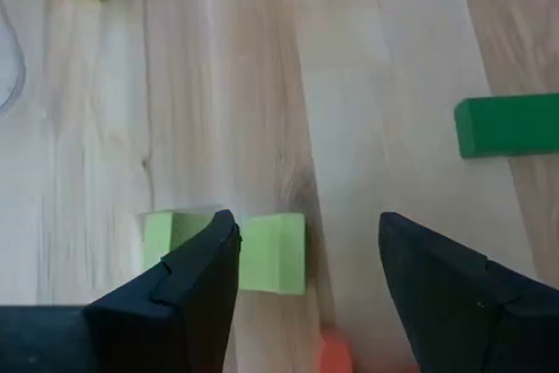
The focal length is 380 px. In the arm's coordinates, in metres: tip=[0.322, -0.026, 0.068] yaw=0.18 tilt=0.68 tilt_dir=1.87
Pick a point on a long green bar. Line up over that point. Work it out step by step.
Long green bar: at (544, 123)
Where the gripper would land: (310, 252)
Offset right in the picture ≈ 0.101 m
Offset up in the picture ≈ 0.051 m
Picture right, in the arm's axes = (cos(yaw), sin(yaw)) = (cos(0.18), sin(0.18)) = (0.984, 0.179)
Picture up, in the arm's axes = (-sin(yaw), cos(yaw)) = (-0.179, 0.984)
Move = offset right × picture right + offset up × picture up = 0.101 × (0.984, 0.179) + 0.051 × (-0.179, 0.984) = (0.090, 0.068) m
New position = tip + move = (0.322, -0.026) + (0.090, 0.068) = (0.412, 0.042) m
Length of the move = √(0.090² + 0.068²) = 0.113 m
Lined up to begin with (within 0.02 m)? 0.113 ≥ 0.02, so no
